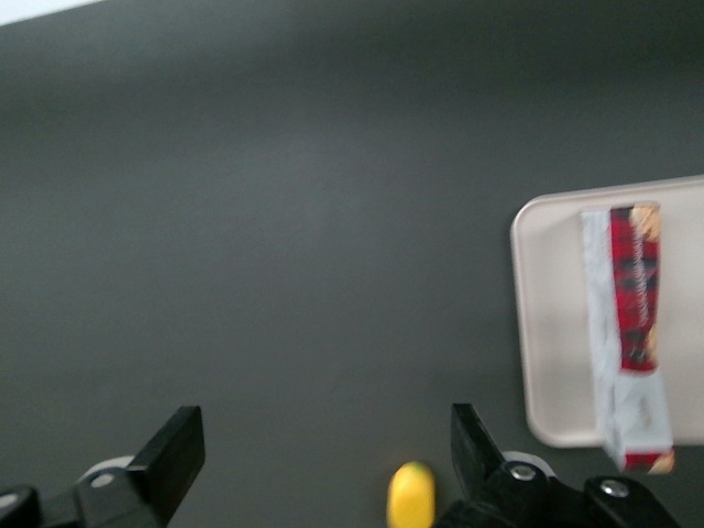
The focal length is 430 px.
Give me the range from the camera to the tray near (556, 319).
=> Depth: 45.0 centimetres.
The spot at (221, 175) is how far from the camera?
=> That's 50.7 centimetres.
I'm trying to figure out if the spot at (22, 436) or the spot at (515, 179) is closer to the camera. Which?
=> The spot at (515, 179) is nearer.
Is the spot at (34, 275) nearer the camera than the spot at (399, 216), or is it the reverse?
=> The spot at (399, 216) sits closer.
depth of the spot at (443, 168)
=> Its depth is about 46.2 centimetres.
